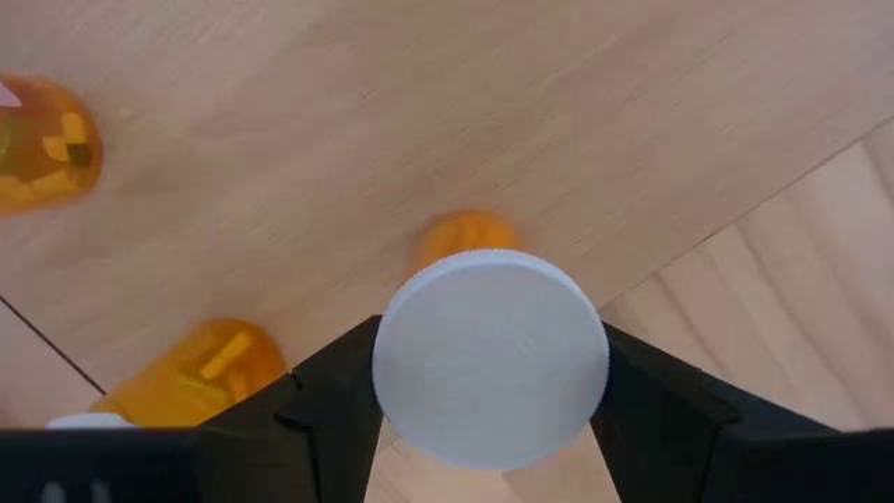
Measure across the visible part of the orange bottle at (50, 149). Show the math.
Real size ~ 3.5 cm
Edges: (50, 83), (50, 203)
Apparent size = 203 - 83 = 120 px
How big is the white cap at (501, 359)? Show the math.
Real size ~ 4.4 cm
Edges: (373, 359), (608, 359)
Apparent size = 608 - 373 = 235 px
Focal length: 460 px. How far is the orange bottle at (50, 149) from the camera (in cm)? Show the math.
Distance = focal length * real size / apparent size = 460 * 3.5 / 120 = 13.4 cm
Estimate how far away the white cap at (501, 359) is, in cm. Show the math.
Distance = focal length * real size / apparent size = 460 * 4.4 / 235 = 8.6 cm
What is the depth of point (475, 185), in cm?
14.3
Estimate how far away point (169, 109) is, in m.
0.137
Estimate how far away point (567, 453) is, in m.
0.223
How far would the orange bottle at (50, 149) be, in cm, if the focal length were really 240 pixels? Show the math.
Distance = focal length * real size / apparent size = 240 * 3.5 / 120 = 7.0 cm
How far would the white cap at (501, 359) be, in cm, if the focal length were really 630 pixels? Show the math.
Distance = focal length * real size / apparent size = 630 * 4.4 / 235 = 11.8 cm
